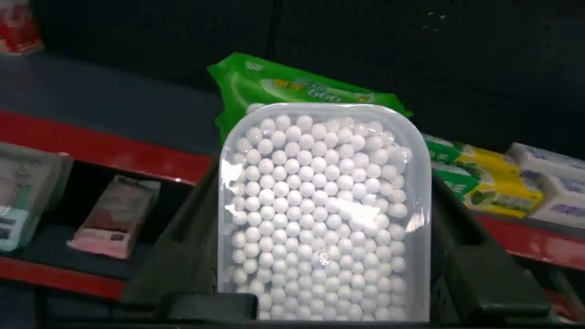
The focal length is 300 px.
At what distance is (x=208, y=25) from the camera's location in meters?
0.57

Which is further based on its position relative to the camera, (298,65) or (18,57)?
(298,65)

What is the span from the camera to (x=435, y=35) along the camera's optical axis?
54.4 centimetres

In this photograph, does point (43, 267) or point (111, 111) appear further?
point (43, 267)

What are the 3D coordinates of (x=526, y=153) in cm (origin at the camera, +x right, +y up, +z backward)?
(34.2, 1.9, -43.8)

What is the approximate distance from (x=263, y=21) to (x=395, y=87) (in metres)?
0.28

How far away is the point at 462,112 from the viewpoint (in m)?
0.62

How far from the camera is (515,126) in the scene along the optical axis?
2.076 ft

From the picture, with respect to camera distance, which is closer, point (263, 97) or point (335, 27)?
point (263, 97)

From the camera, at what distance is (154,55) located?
1.986ft

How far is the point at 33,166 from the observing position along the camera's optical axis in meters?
0.66

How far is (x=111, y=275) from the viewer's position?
0.64m

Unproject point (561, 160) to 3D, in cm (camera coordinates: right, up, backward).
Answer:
(40.2, 0.8, -44.8)

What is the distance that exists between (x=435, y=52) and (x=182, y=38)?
0.48 m

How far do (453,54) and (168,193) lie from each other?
0.75 metres

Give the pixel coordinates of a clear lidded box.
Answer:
(325, 238)

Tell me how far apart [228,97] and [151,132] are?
12.8 cm

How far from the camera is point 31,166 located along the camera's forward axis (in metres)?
0.66
